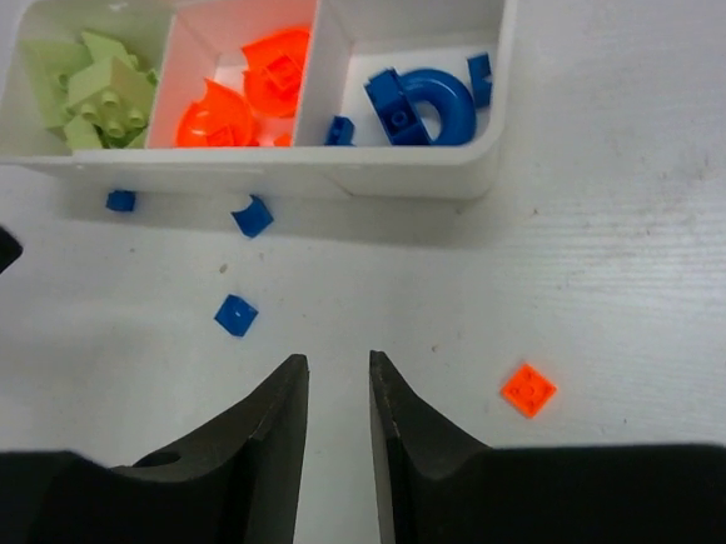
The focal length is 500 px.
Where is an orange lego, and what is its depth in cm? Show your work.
Position in the image: (526, 390)
Edge pixels: (513, 378), (544, 403)
Apparent size = √((544 − 513)² + (403 − 378)²) = 40 px
Physical size ≈ 1.5 cm
Depth = focal length × physical size ÷ apparent size = 500 × 1.5 ÷ 40 = 18.8 cm
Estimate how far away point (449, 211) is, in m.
0.226
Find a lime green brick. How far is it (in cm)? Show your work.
Position in the image: (112, 96)
Edge pixels: (93, 123), (132, 69)
Apparent size = √((132 − 93)² + (123 − 69)²) = 67 px
Physical size ≈ 3.5 cm
Depth = focal length × physical size ÷ apparent size = 500 × 3.5 ÷ 67 = 26.1 cm
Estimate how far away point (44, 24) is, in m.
0.282
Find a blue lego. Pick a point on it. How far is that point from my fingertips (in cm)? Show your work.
Where the fingertips would meet: pixel (338, 364), depth ≈ 14.9 cm
Blue lego: pixel (237, 314), depth ≈ 25.4 cm
Forward = object depth − fingertip depth = 25.4 − 14.9 = 10.5 cm
Right of the fingertips ≈ -5.5 cm
Down from the fingertips ≈ -1.2 cm
Straight-line distance = √(forward² + right² + down²) = √(10.5² + (-5.5)² + (-1.2)²) = 11.9 cm
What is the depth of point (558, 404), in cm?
19.7
